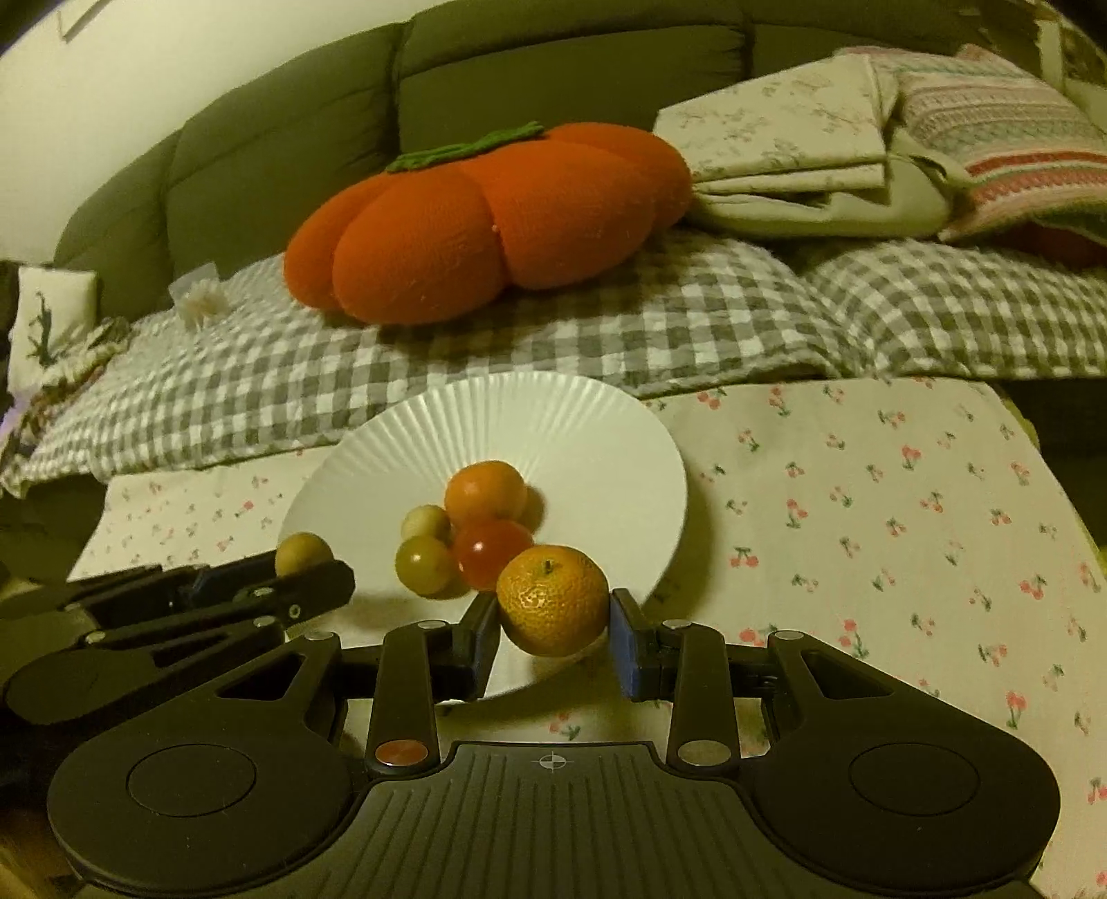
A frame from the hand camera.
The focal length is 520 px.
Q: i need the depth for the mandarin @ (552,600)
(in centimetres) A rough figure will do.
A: That's 13 cm.
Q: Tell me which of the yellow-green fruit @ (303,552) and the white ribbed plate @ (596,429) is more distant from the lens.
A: I think the white ribbed plate.
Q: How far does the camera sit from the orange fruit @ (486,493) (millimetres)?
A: It's about 251 mm away.
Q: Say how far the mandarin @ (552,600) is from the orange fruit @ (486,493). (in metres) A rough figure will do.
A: roughly 0.13 m
